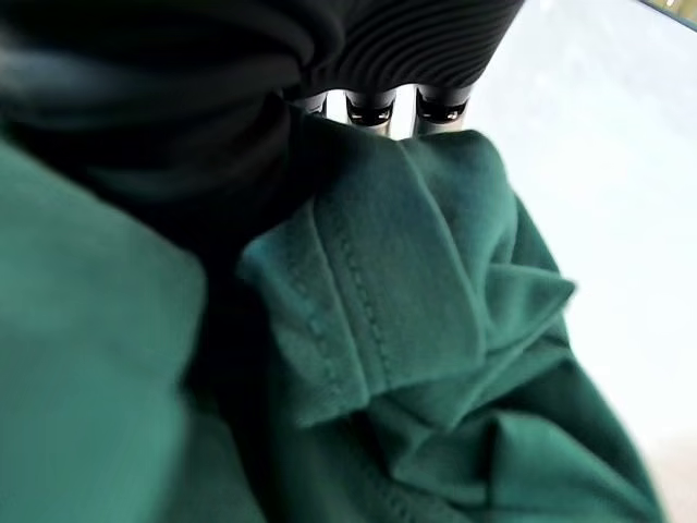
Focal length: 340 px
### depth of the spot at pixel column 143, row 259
6 cm

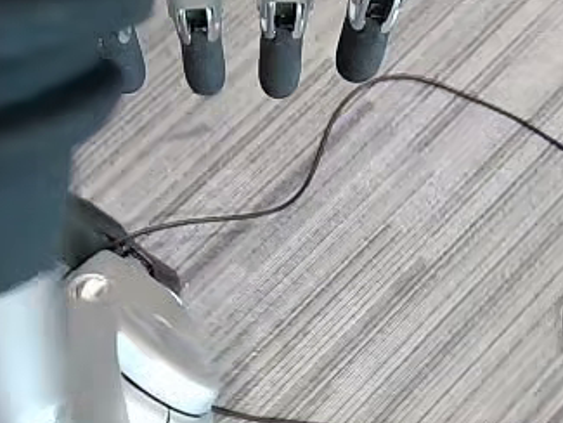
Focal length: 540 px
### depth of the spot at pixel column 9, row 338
7 cm

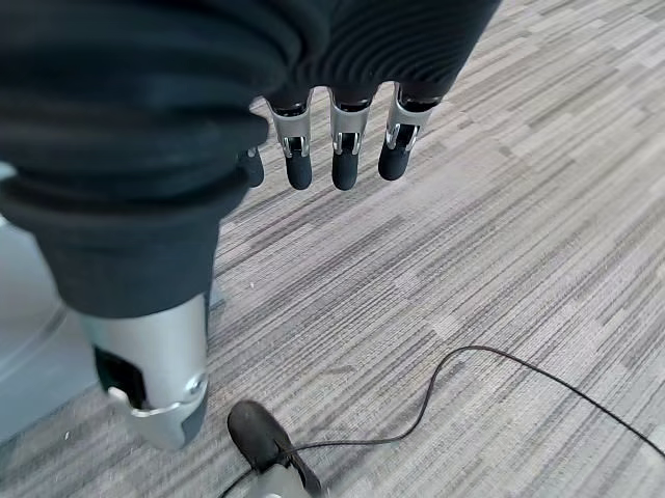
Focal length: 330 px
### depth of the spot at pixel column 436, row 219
68 cm

